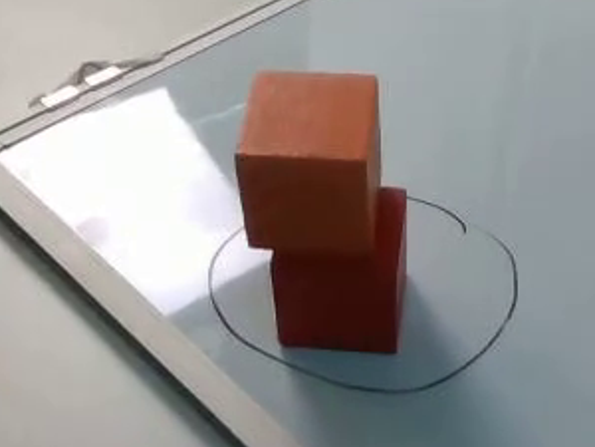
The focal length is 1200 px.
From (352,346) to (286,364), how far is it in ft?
0.093

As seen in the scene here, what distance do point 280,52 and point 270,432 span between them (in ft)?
0.853

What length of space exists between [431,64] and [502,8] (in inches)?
2.60

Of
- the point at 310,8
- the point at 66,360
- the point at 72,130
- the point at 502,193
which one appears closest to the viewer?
the point at 66,360

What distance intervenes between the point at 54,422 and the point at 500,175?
0.789ft

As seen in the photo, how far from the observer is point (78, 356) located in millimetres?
518

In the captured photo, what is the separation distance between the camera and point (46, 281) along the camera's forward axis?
552mm

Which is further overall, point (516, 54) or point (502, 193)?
point (516, 54)

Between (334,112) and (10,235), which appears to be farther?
(10,235)

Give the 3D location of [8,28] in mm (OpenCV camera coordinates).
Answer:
(-161, -108, 702)

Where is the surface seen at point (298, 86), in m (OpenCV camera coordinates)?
(0.000, -0.052, 0.472)

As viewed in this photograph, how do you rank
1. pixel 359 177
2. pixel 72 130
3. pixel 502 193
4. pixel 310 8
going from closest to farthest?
pixel 359 177
pixel 502 193
pixel 72 130
pixel 310 8

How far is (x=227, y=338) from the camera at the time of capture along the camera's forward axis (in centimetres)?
51.4

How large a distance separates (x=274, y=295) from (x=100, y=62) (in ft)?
0.773

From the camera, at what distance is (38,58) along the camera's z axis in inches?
26.77

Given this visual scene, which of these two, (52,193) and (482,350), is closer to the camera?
(482,350)

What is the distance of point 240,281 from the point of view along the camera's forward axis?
0.539 metres

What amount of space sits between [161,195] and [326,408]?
154 mm

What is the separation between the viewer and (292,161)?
1.454 ft

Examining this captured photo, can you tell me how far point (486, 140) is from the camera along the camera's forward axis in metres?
0.603

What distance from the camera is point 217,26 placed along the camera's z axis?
68.7 cm

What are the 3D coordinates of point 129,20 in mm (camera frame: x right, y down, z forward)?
(-94, -113, 705)

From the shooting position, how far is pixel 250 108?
46.4 cm
